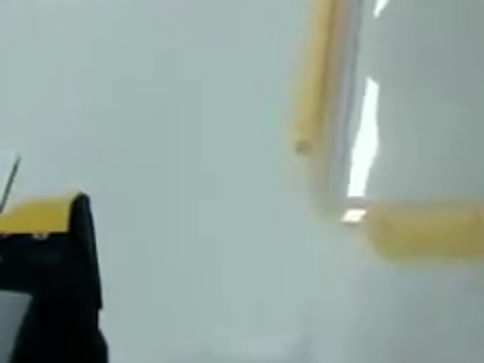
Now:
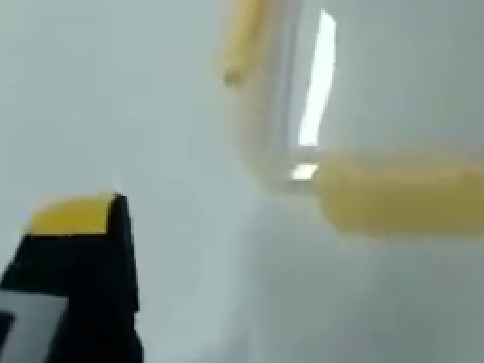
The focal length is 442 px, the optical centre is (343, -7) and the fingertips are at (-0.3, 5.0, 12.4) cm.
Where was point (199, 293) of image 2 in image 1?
[271, 307]
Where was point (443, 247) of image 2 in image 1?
[458, 269]
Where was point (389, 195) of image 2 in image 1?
[418, 231]
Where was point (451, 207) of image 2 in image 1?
[463, 240]
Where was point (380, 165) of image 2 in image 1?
[412, 211]
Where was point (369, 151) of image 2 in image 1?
[404, 201]
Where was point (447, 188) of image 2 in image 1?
[460, 227]
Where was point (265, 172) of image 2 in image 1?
[325, 216]
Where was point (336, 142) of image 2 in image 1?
[380, 194]
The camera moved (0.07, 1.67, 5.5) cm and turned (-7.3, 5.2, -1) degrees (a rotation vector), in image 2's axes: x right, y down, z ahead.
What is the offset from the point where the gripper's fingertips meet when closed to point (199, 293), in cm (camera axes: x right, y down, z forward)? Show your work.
Same point in image 1: (271, 307)
Lens distortion: too large to triangulate
Depth by eye ≈ 13.6 cm
Right of the camera ≈ -5.6 cm
Down from the camera ≈ 11.7 cm
Offset = (right, down, depth) - fingertips = (-5.6, 11.7, 13.6) - (-0.3, 5.0, 12.4) = (-5.3, 6.7, 1.2) cm
Between the fingers? no
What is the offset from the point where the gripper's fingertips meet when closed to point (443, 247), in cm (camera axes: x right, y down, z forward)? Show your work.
Same point in image 1: (458, 269)
Lens distortion: too large to triangulate
Depth by eye ≈ 13.0 cm
Right of the camera ≈ 3.4 cm
Down from the camera ≈ 8.7 cm
Offset = (right, down, depth) - fingertips = (3.4, 8.7, 13.0) - (-0.3, 5.0, 12.4) = (3.7, 3.7, 0.6) cm
Between the fingers? no
